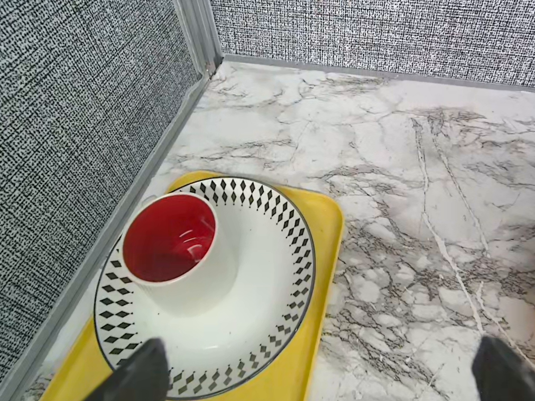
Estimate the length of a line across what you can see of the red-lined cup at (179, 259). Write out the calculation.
True size ≈ 10.2 cm
Endpoints: (153, 200), (203, 310)
Apparent size = √((203 - 153)² + (310 - 200)²) = 121 px
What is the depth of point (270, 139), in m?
0.48
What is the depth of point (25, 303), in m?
0.36
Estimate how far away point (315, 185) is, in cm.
43.2
